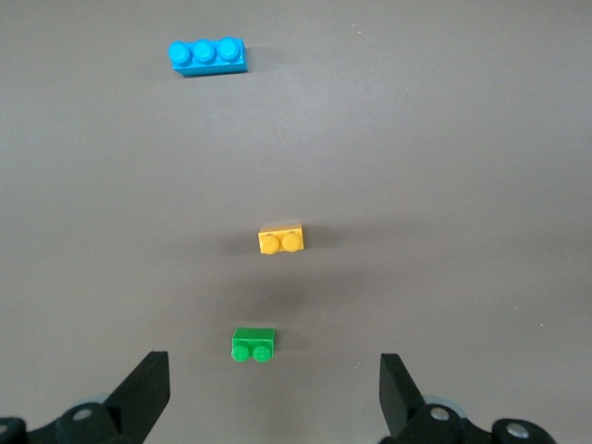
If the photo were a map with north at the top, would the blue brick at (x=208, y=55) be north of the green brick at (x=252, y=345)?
Yes
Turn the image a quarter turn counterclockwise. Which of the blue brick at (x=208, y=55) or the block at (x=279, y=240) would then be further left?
The blue brick
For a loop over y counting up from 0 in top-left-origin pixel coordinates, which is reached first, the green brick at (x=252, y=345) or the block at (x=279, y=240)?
The block
